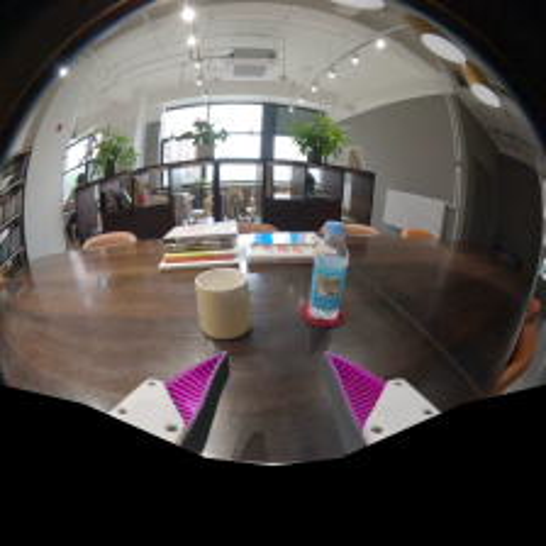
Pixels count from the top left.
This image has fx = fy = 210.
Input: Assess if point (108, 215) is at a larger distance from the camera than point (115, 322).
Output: Yes
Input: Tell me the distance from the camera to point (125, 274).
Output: In camera coordinates, point (125, 274) has a depth of 20.9 inches.
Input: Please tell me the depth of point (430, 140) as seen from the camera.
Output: Point (430, 140) sits 86.8 inches from the camera.
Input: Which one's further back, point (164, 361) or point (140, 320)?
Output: Between point (164, 361) and point (140, 320), the more distant from the lens is point (140, 320).
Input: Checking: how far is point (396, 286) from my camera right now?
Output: The distance between the camera and point (396, 286) comes out to 20.1 inches.
